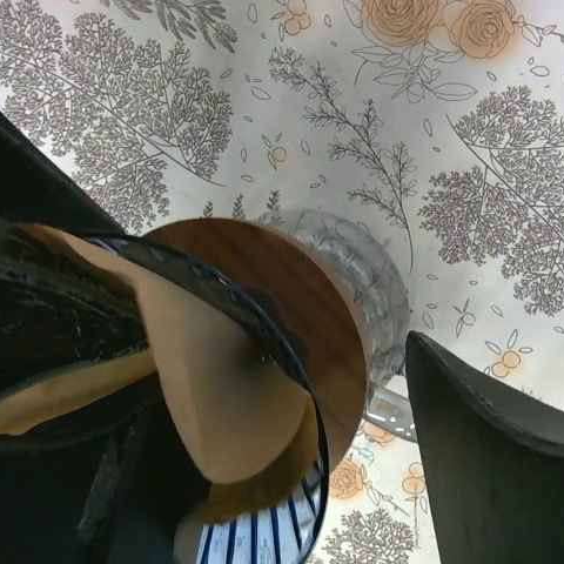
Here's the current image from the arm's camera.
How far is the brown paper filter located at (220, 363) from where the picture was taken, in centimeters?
9.4cm.

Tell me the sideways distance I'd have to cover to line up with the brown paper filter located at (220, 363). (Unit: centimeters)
1.9cm to the left.

